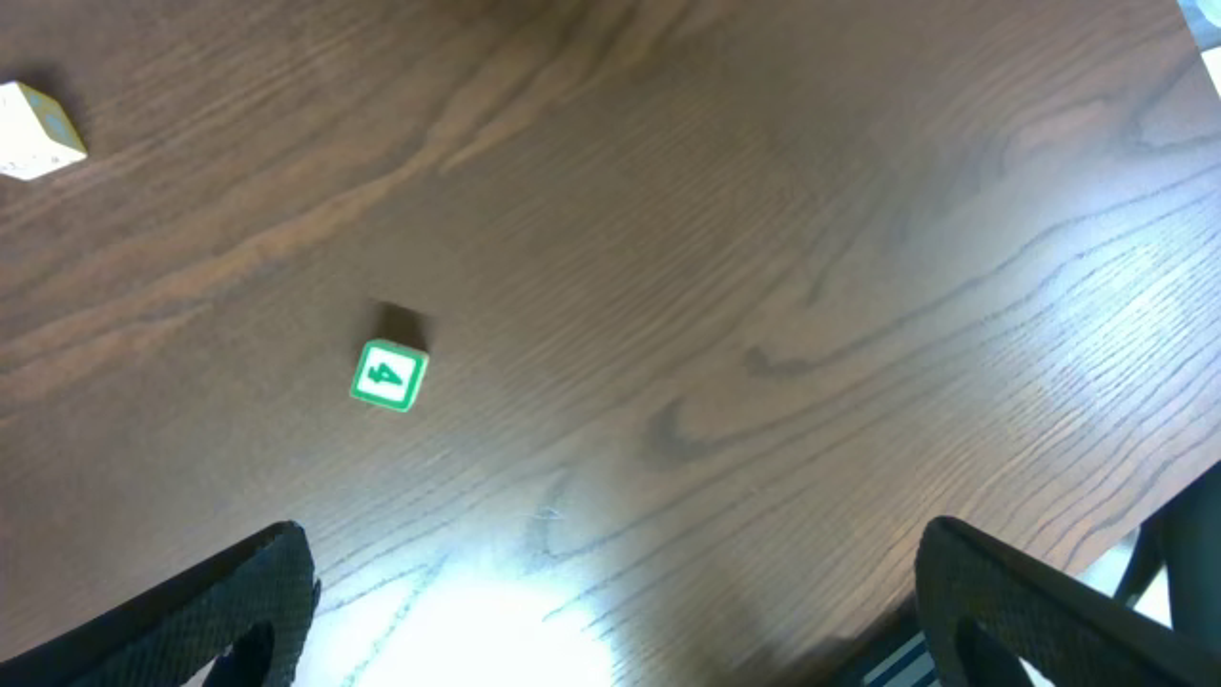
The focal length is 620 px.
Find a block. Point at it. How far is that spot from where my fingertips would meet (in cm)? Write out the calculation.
Where the fingertips would meet: pixel (603, 568), depth ≈ 9.5 cm
Block: pixel (41, 142), depth ≈ 27.9 cm
Forward = object depth - fingertip depth = 27.9 - 9.5 = 18.4 cm
Right of the fingertips ≈ -25.6 cm
Down from the fingertips ≈ -12.5 cm
Total distance = sqrt(forward^2 + right^2 + down^2) = sqrt(18.4^2 + (-25.6)^2 + (-12.5)^2) = 33.9 cm
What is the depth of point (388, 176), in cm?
33.5
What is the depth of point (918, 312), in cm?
39.9
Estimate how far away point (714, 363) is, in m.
0.373
